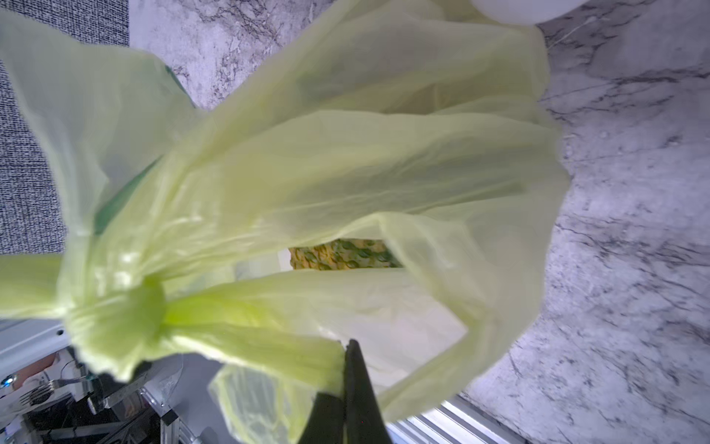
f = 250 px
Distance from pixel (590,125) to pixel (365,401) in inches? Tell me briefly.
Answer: Approximately 10.0 inches.
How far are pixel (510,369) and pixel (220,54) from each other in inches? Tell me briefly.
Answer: 20.2 inches or so.
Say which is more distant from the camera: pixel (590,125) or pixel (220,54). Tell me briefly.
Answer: Pixel (220,54), I'd say.
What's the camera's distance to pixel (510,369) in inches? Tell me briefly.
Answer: Approximately 9.8 inches.
